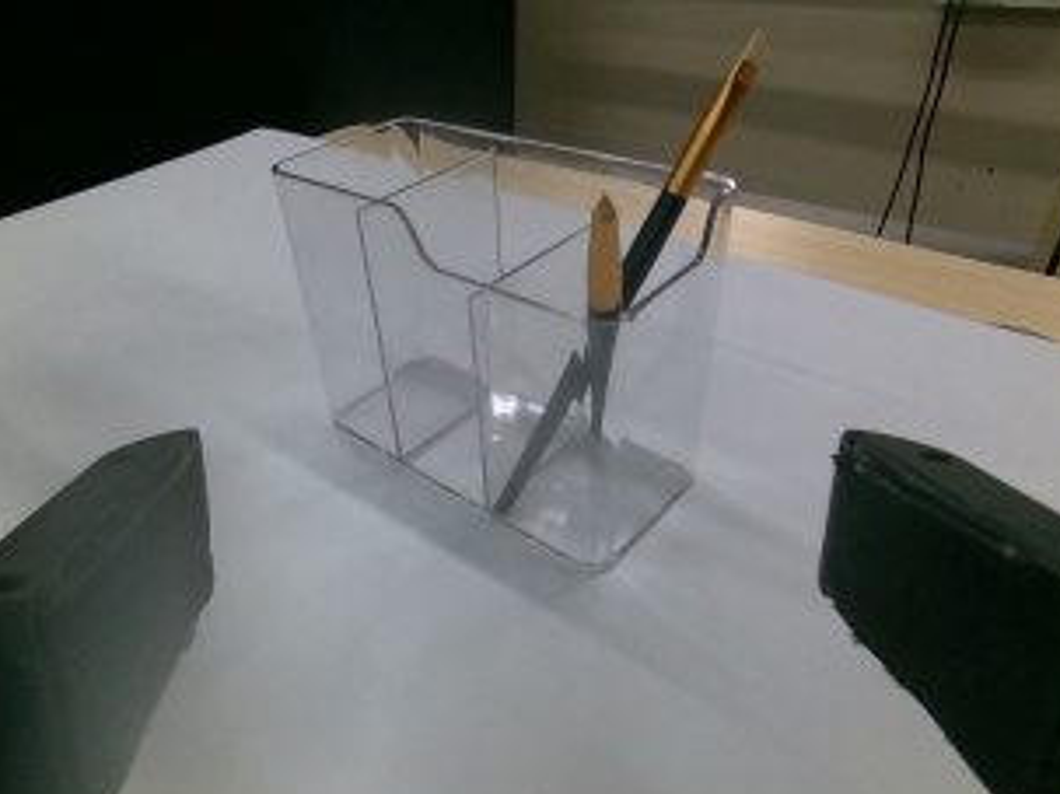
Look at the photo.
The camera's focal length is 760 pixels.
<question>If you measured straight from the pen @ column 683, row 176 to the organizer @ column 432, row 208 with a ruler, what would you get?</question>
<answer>0.077 m.</answer>
